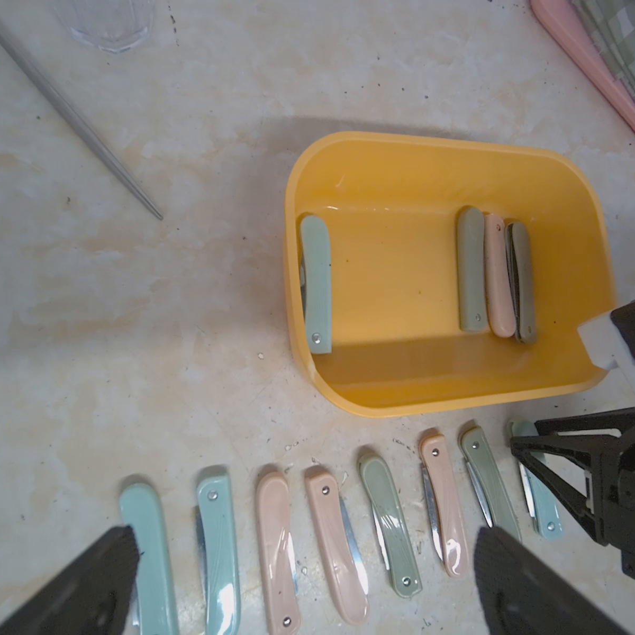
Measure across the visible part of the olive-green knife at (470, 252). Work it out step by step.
Actual size ≈ 9.7 cm
Opposite edges: (469, 207), (474, 331)
Size in pixels = sqrt((474 - 469)^2 + (331 - 207)^2) = 124 px
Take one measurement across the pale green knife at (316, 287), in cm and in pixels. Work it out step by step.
Actual size ≈ 9.6 cm
Opposite edges: (313, 214), (319, 354)
Size in pixels = sqrt((319 - 313)^2 + (354 - 214)^2) = 140 px
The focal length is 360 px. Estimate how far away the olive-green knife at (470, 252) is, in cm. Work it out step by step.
Depth = focal length * actual size / size in pixels = 360 * 9.7 / 124 = 28.2 cm
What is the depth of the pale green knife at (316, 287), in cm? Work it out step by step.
Depth = focal length * actual size / size in pixels = 360 * 9.6 / 140 = 24.7 cm
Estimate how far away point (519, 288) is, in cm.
29.5
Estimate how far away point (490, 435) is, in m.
0.29
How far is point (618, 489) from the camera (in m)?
0.20
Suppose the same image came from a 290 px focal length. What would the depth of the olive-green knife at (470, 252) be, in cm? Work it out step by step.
Depth = focal length * actual size / size in pixels = 290 * 9.7 / 124 = 22.7 cm
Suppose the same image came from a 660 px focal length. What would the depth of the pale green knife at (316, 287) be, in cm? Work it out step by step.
Depth = focal length * actual size / size in pixels = 660 * 9.6 / 140 = 45.3 cm
